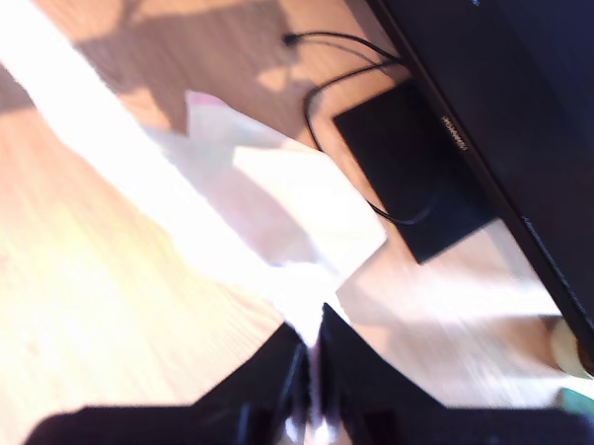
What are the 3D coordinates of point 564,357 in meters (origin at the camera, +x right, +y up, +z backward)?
(0.269, -0.136, -0.444)

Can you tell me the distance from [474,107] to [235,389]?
32.1 centimetres

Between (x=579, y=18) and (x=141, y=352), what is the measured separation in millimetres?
407

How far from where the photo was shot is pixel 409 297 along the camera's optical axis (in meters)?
0.452

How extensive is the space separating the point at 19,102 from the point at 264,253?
0.899ft

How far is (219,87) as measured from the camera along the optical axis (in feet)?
1.535

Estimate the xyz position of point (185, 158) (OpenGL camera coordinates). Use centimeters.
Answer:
(-11.1, 6.4, -44.6)

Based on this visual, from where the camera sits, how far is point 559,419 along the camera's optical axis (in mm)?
54

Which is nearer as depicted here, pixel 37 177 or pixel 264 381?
pixel 264 381

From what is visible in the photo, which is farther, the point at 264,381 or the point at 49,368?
the point at 49,368

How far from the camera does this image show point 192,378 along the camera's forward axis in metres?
0.405

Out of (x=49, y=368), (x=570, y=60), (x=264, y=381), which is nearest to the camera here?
(x=264, y=381)

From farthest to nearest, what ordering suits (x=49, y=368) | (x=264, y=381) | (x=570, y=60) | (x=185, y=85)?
(x=185, y=85) → (x=49, y=368) → (x=570, y=60) → (x=264, y=381)

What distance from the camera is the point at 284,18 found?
0.498m

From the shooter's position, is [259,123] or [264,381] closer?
[264,381]

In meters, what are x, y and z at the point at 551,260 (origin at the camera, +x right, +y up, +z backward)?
(0.196, -0.030, -0.342)

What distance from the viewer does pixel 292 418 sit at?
0.091 m

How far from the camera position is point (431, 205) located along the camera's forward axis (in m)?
0.469

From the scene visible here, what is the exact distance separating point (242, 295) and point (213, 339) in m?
0.047

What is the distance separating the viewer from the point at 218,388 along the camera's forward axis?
8.4 centimetres

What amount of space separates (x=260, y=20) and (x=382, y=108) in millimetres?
164

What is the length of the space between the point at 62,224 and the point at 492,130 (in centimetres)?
37.8

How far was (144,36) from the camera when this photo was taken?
18.35 inches
